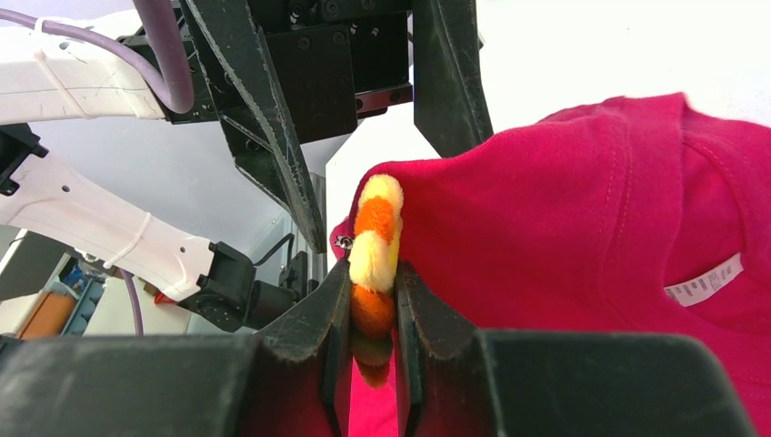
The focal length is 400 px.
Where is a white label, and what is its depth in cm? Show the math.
Position in the image: (692, 291)
Edges: (674, 299), (742, 266)
Size in pixels = sqrt((742 - 674)^2 + (299 - 266)^2) = 76 px
Actual size: about 3.1 cm
Depth = focal length * actual size / size in pixels = 400 * 3.1 / 76 = 16.3 cm
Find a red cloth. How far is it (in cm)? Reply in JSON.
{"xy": [603, 167], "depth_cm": 14.8}
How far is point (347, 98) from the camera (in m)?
0.182
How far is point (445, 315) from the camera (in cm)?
8.9
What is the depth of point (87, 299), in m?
2.269
